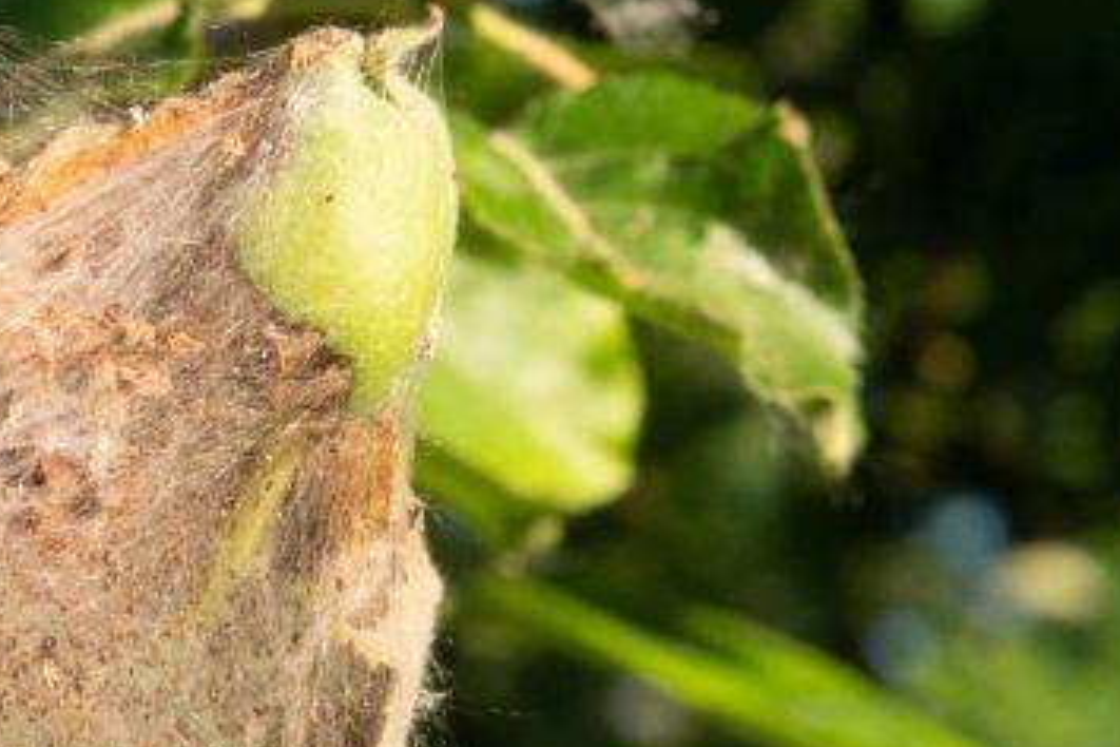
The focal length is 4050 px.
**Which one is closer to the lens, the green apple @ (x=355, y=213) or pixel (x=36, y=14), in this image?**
Comparing how far the green apple @ (x=355, y=213) and pixel (x=36, y=14) are from the camera, the nearer is the green apple @ (x=355, y=213).

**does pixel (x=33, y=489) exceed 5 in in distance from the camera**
yes

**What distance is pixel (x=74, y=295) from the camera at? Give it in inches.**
In camera coordinates, pixel (x=74, y=295) has a depth of 8.9 in.

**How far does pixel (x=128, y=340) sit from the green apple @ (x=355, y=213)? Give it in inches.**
From the green apple @ (x=355, y=213) to pixel (x=128, y=340) it is 0.6 in.

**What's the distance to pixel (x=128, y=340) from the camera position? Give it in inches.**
The picture puts pixel (x=128, y=340) at a depth of 8.8 in.

